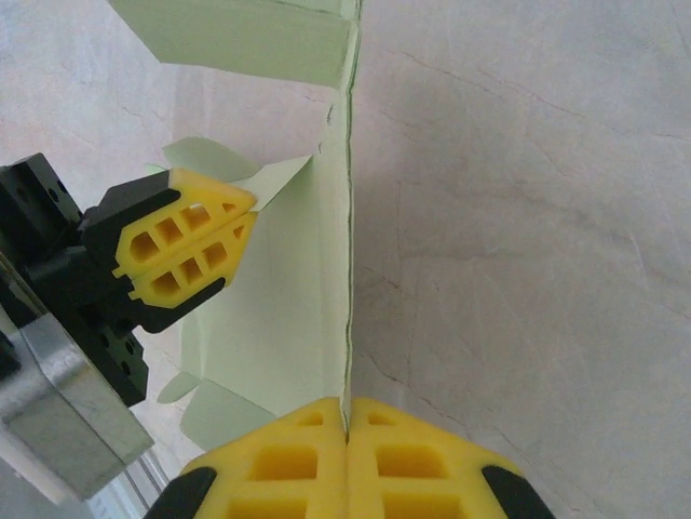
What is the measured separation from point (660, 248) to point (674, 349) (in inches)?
1.69

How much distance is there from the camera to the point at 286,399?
26.3cm

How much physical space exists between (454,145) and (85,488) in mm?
204

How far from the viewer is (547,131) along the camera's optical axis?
195 millimetres

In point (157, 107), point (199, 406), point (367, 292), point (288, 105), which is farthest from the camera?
point (157, 107)

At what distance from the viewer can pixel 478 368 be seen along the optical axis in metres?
0.220

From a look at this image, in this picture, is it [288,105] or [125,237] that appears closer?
[125,237]

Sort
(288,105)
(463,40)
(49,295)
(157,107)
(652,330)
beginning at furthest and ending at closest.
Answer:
(157,107)
(288,105)
(463,40)
(652,330)
(49,295)

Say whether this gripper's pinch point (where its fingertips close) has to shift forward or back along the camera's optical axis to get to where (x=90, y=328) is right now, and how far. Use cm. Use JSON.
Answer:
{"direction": "forward", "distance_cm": 6.8}

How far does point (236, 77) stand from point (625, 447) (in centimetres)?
30.6

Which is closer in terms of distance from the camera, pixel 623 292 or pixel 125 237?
pixel 125 237

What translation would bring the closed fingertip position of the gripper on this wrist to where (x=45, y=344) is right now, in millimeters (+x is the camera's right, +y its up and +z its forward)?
(-77, 14, 15)

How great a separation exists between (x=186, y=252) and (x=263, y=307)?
0.313 ft

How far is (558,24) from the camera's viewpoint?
18.9 cm

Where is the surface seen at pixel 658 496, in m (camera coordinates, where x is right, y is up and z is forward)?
(0.138, -0.102, 0.183)

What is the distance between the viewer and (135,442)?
12.2 cm

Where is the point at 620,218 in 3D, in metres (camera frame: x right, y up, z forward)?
(0.122, 0.018, 0.183)

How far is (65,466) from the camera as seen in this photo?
0.358 feet

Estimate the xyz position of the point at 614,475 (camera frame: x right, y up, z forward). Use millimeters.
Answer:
(125, -97, 191)

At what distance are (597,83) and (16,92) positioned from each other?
0.550m

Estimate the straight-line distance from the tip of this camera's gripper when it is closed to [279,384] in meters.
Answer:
0.183

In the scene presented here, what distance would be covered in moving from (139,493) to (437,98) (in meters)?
0.420

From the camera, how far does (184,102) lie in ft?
1.051

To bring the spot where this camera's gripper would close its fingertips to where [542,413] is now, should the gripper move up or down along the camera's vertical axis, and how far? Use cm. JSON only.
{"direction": "down", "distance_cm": 3.9}

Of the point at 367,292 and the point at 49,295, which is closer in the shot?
the point at 49,295

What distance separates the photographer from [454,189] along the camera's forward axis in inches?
8.64

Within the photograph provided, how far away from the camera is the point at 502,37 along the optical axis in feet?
0.661
